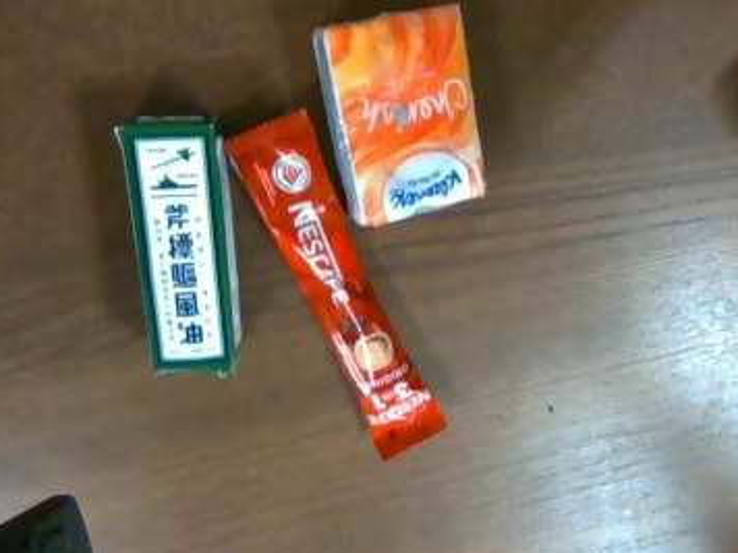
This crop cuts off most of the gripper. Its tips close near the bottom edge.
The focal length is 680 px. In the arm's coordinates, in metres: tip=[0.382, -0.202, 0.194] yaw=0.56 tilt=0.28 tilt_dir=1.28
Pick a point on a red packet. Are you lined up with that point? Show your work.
Red packet: at (272, 152)
Going straight down, the gripper lands at: (322, 252)
Gap right in the picture ≈ -0.018 m
Gap up in the picture ≈ 0.039 m
Picture right, in the arm's axes = (cos(yaw), sin(yaw)) = (cos(0.56), sin(0.56)) = (0.847, 0.531)
Picture up, in the arm's axes = (-sin(yaw), cos(yaw)) = (-0.531, 0.847)
Move = gap right * picture right + gap up * picture up = -0.018 * (0.847, 0.531) + 0.039 * (-0.531, 0.847) = (-0.036, 0.023) m
New position = tip + move = (0.382, -0.202) + (-0.036, 0.023) = (0.346, -0.179) m
Distance to move = sqrt((-0.036)^2 + 0.023^2) = 0.043 m
Lined up (within 0.02 m)? 0.043 >= 0.02, so no
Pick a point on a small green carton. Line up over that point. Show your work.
Small green carton: at (171, 146)
Going straight down, the gripper lands at: (322, 252)
Gap right in the picture ≈ -0.053 m
Gap up in the picture ≈ 0.043 m
Picture right, in the arm's axes = (cos(yaw), sin(yaw)) = (cos(0.56), sin(0.56)) = (0.847, 0.531)
Picture up, in the arm's axes = (-sin(yaw), cos(yaw)) = (-0.531, 0.847)
Move = gap right * picture right + gap up * picture up = -0.053 * (0.847, 0.531) + 0.043 * (-0.531, 0.847) = (-0.068, 0.008) m
New position = tip + move = (0.382, -0.202) + (-0.068, 0.008) = (0.314, -0.194) m
Distance to move = sqrt((-0.068)^2 + 0.008^2) = 0.068 m
Lined up already (within 0.02 m)? 0.068 >= 0.02, so no
